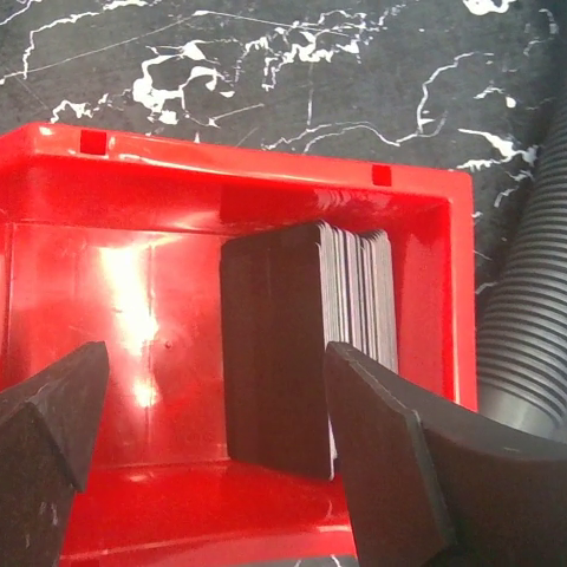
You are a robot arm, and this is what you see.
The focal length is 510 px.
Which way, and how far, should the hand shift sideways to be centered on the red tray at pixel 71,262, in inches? 2.3 in left
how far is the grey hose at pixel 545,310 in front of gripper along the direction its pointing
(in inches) 2.2 in
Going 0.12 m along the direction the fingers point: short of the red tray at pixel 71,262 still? no
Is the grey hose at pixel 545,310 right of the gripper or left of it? right
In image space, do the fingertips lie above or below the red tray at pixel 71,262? below
